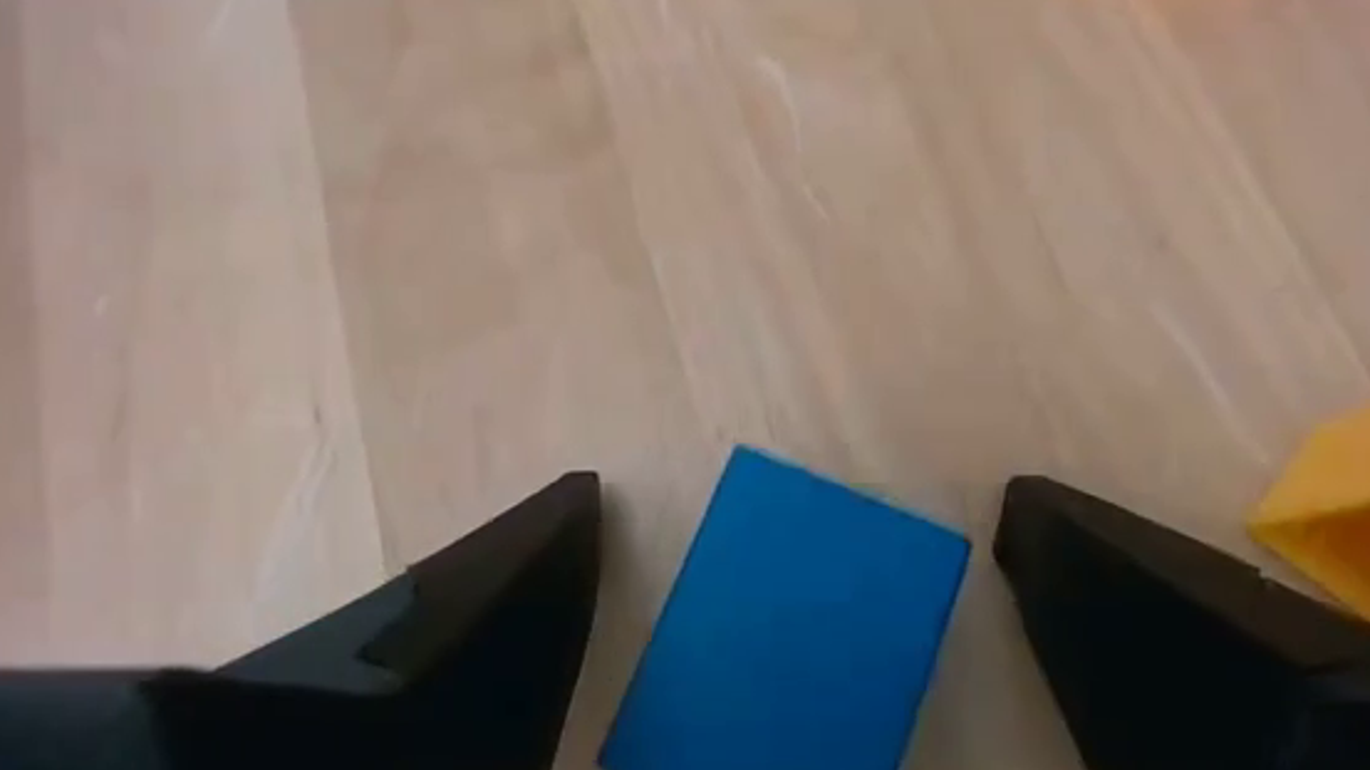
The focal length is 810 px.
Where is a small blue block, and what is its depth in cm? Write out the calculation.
Position in the image: (771, 699)
Endpoints: (665, 608), (915, 710)
Span in pixels = √((915 - 665)² + (710 - 608)²) = 270 px
True span ≈ 2.9 cm
Distance = focal length × true span / span in pixels = 810 × 2.9 / 270 = 8.7 cm
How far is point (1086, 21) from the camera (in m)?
0.125
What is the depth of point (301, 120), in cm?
12.3
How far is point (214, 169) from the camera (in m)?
0.121
